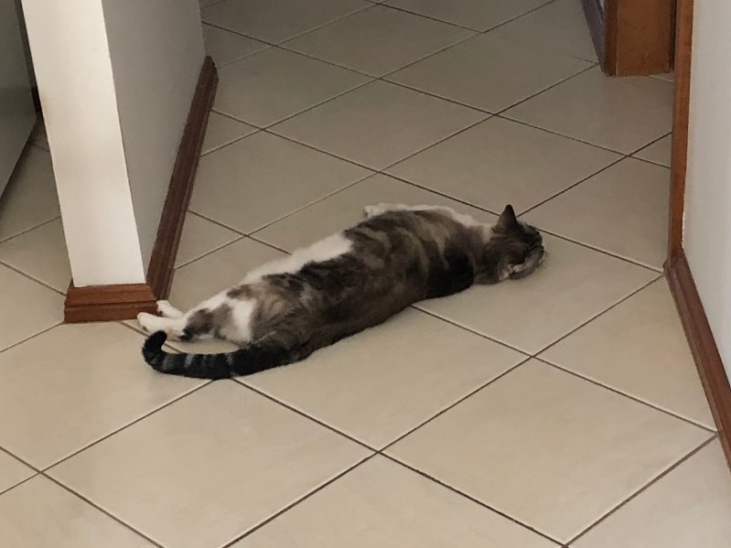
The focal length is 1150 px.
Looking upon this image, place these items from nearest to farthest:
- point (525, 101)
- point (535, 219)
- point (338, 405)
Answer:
point (338, 405)
point (535, 219)
point (525, 101)

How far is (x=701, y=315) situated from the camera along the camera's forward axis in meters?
2.06

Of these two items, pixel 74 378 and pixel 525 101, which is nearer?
pixel 74 378

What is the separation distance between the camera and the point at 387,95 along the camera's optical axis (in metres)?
3.08

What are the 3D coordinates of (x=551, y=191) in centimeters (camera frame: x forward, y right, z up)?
(260, 42, 19)

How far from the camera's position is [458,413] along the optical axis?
1.97 meters

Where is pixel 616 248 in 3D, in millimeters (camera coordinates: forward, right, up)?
(2388, 520, 53)

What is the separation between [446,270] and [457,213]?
181 mm

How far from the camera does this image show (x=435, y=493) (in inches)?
70.7

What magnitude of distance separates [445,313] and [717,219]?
558 millimetres

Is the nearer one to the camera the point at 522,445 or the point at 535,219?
the point at 522,445

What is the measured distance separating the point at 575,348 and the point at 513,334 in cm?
12

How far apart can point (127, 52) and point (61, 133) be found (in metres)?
0.22

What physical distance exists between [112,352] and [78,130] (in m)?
0.42

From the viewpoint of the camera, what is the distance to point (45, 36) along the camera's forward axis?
1992mm

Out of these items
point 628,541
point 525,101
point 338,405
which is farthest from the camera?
point 525,101

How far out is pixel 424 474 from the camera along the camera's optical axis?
1.84 meters

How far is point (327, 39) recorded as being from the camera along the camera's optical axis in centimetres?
344

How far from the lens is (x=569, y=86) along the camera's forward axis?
3.05 meters

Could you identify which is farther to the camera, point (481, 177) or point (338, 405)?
point (481, 177)

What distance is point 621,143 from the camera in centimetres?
277

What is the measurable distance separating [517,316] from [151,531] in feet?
2.68

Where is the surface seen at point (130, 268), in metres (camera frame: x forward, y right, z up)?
(2.25, -0.46, 0.01)
